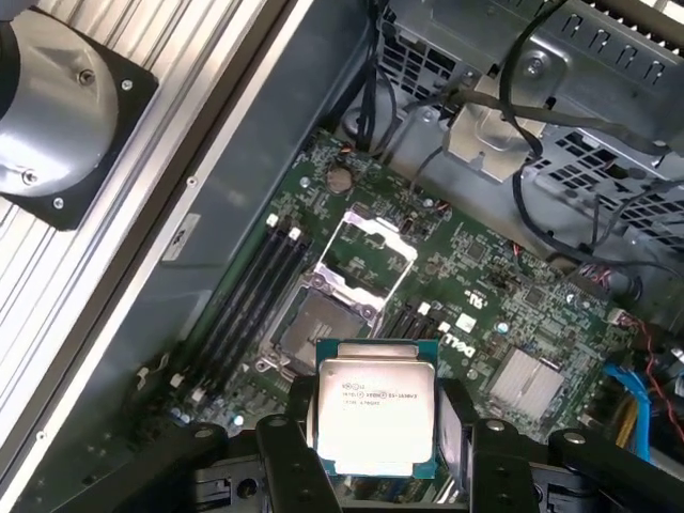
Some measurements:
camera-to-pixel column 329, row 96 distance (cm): 34.2
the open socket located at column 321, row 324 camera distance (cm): 33.7
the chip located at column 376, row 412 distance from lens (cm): 15.1
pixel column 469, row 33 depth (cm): 25.7
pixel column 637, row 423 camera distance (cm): 23.9
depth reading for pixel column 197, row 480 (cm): 9.7
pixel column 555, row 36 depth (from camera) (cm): 25.4
